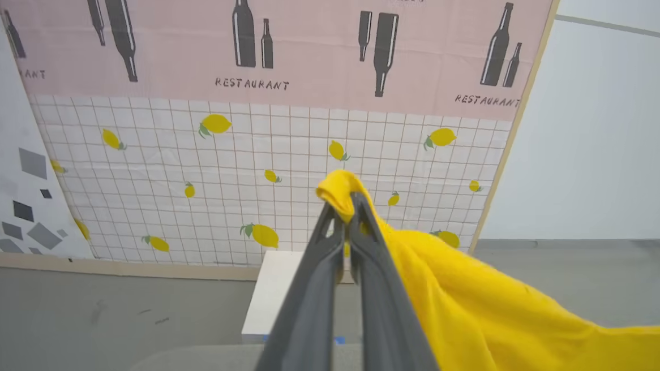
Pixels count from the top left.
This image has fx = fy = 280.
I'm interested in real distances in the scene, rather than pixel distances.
### how far apart point column 77, row 128 and point column 478, row 171
Round it. Say it as you would aloud.
One hundred nine centimetres

### how far apart point column 515, row 53 and point column 34, row 199
Round it. Say it as you would aloud.
One hundred thirty-eight centimetres

### how far apart point column 596, row 180 and point column 320, row 254
Round it. Say it as you would aloud.
One hundred thirty-six centimetres

